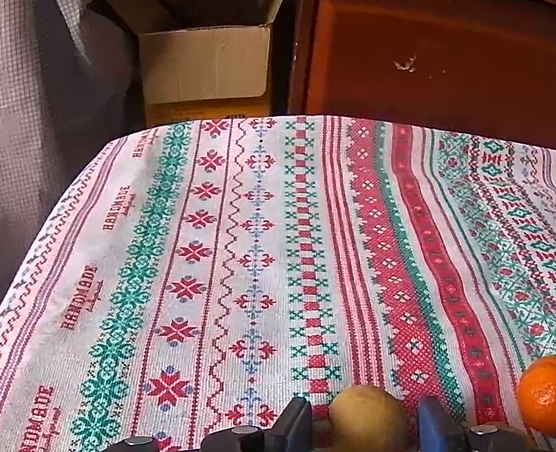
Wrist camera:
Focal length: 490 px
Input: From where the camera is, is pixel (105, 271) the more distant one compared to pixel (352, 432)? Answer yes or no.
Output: Yes
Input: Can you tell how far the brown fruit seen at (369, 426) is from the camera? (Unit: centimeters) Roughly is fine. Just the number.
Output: 14
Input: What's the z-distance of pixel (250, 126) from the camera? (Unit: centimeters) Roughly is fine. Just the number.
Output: 32
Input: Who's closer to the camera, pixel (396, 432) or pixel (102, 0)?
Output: pixel (396, 432)
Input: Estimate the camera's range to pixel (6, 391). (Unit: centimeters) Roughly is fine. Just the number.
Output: 16
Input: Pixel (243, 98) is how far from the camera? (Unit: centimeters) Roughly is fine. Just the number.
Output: 45
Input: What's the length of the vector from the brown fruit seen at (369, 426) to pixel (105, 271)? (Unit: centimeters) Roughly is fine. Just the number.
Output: 15
